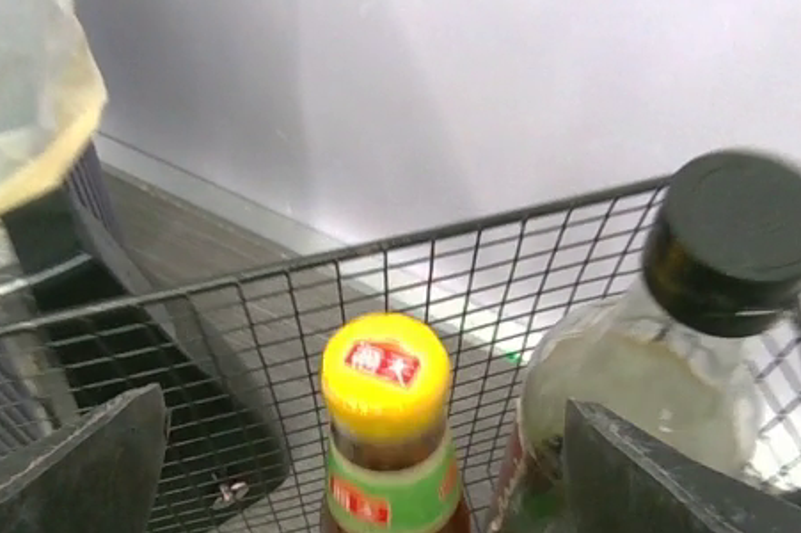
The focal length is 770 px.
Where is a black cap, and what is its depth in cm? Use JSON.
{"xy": [739, 235], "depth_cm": 14.0}
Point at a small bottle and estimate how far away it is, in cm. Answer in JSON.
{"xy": [640, 354], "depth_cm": 18.5}
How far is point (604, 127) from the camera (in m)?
0.337
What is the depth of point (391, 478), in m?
0.193
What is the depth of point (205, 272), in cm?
49.4
